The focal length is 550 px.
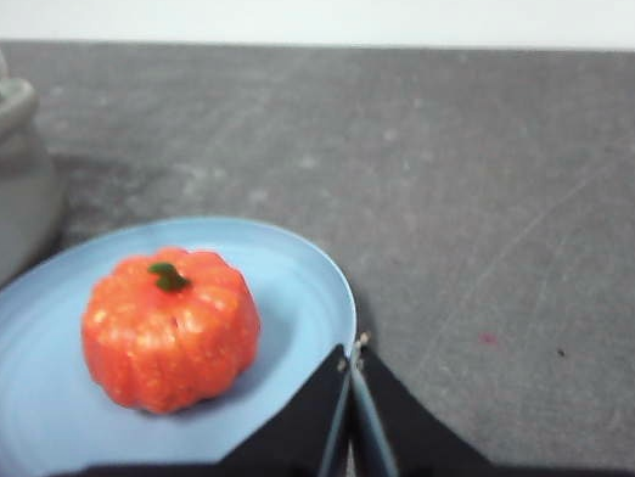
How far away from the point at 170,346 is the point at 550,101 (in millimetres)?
469

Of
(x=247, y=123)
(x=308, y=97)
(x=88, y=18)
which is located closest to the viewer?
(x=247, y=123)

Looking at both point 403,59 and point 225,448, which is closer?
point 225,448

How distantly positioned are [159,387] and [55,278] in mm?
134

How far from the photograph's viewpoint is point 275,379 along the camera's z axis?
27.7 cm

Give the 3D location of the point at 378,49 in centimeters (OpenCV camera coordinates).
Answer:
(8.2, -25.2, 73.5)

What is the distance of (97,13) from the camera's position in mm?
829

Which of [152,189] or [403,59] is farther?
[403,59]

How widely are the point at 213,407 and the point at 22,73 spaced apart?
0.64 meters

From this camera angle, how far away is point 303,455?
8.0 cm

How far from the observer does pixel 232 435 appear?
0.25 meters

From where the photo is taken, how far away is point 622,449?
230mm

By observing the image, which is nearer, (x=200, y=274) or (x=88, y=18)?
(x=200, y=274)

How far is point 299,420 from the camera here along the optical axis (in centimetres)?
9.0

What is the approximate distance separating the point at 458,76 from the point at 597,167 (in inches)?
9.65

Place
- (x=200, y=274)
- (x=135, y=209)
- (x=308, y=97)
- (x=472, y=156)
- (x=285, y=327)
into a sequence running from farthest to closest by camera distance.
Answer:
(x=308, y=97) > (x=472, y=156) > (x=135, y=209) > (x=285, y=327) > (x=200, y=274)

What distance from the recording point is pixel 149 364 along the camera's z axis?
235 millimetres

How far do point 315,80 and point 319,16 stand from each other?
151 millimetres

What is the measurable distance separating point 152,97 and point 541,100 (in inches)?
16.48

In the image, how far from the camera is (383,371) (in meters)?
0.11

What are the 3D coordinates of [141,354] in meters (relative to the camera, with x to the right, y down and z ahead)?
(-0.073, 0.049, 0.234)

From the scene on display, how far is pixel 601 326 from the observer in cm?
29.0

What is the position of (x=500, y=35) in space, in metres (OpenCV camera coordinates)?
(0.234, -0.259, 0.698)
